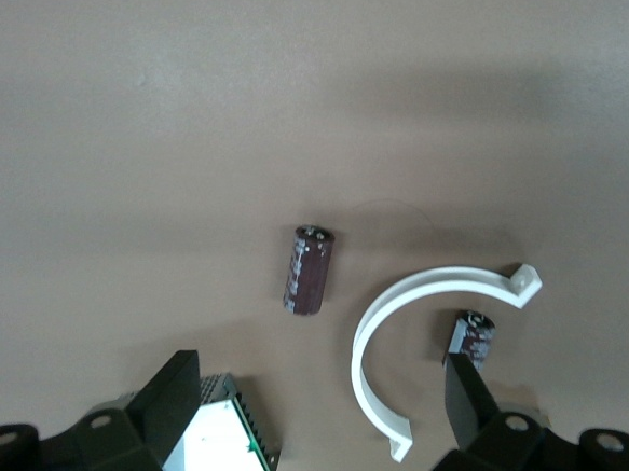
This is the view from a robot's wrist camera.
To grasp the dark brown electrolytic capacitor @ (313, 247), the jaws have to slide left.
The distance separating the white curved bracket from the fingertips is 20 centimetres.
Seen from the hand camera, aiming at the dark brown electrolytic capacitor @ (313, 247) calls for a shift up.
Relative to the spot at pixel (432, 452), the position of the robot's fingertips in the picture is higher.
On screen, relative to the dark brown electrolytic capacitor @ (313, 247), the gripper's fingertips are lower.
